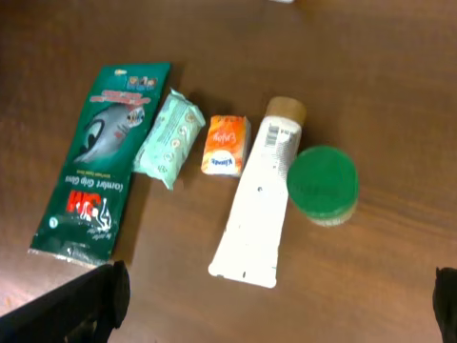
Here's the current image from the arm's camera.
Please estimate how far the orange-and-white packet lies ahead of the gripper tips along its pointing axis. I need it in cm. Just the number. -> 28.7
Please estimate how far the glossy white printed tube at [245, 260] lies ahead of the gripper tips along its pointing axis. I need it in cm. Just the number. -> 19.7
Need the left-right offset of the glossy white printed tube at [245, 260] wrt the fingertips. I need it in cm. Just the number. Positive means right. -> -3.2
Give me the side offset to the orange-and-white packet, measured from the fingertips. I need it in cm. Just the number. Count right as positive. -> -6.0
